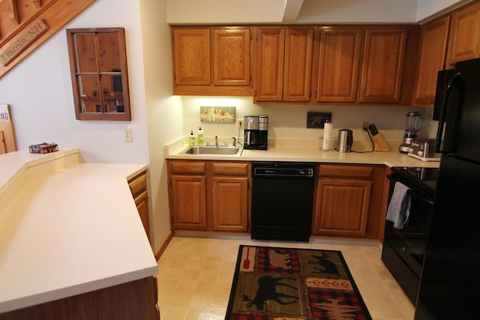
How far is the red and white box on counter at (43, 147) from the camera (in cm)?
219.7
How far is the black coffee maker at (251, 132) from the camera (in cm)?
306.8
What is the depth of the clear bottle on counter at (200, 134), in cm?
328.5
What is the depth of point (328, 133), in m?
3.06
